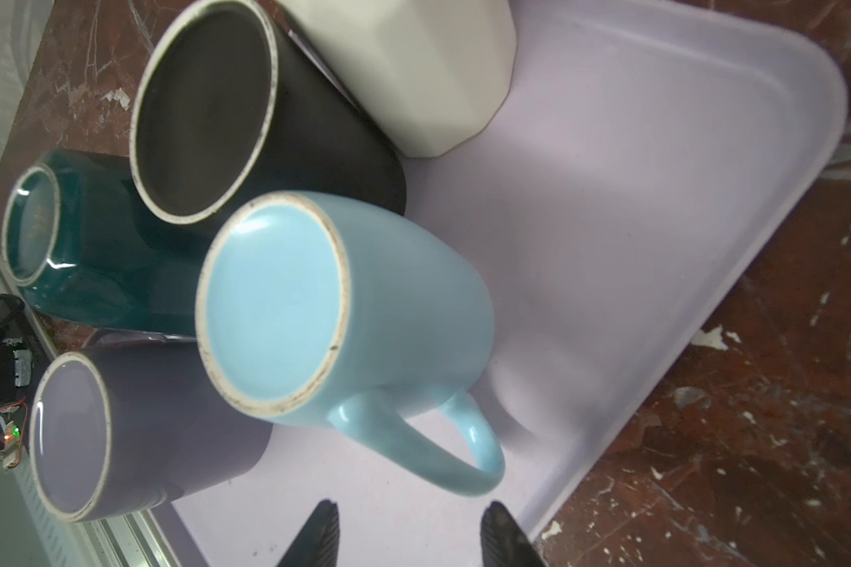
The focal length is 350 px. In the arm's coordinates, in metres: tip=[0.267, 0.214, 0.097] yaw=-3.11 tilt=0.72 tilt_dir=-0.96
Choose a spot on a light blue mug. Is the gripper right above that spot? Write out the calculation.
Light blue mug: at (346, 317)
Going straight down, the gripper lands at: (479, 444)
Error right in the picture ≈ -0.005 m
Error up in the picture ≈ 0.048 m
Picture right, in the arm's axes = (cos(yaw), sin(yaw)) = (cos(-3.11), sin(-3.11)) = (-1.000, -0.032)
Picture up, in the arm's axes = (-sin(yaw), cos(yaw)) = (0.032, -1.000)
Move = error right × picture right + error up × picture up = -0.005 × (-1.000, -0.032) + 0.048 × (0.032, -1.000) = (0.007, -0.048) m
Goal = tip + move = (0.267, 0.214) + (0.007, -0.048) = (0.274, 0.166) m
Length of the move = √(0.007² + (-0.048)²) = 0.049 m
Lined up (within 0.02 m)? 0.049 ≥ 0.02, so no
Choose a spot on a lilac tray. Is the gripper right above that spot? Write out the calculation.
Lilac tray: at (657, 140)
Going straight down, the gripper lands at: (479, 444)
Error right in the picture ≈ 0.081 m
Error up in the picture ≈ 0.123 m
Picture right, in the arm's axes = (cos(yaw), sin(yaw)) = (cos(-3.11), sin(-3.11)) = (-1.000, -0.032)
Picture up, in the arm's axes = (-sin(yaw), cos(yaw)) = (0.032, -1.000)
Move = error right × picture right + error up × picture up = 0.081 × (-1.000, -0.032) + 0.123 × (0.032, -1.000) = (-0.077, -0.126) m
Goal = tip + move = (0.267, 0.214) + (-0.077, -0.126) = (0.190, 0.088) m
Length of the move = √((-0.077)² + (-0.126)²) = 0.148 m
Lined up (within 0.02 m)? 0.148 ≥ 0.02, so no
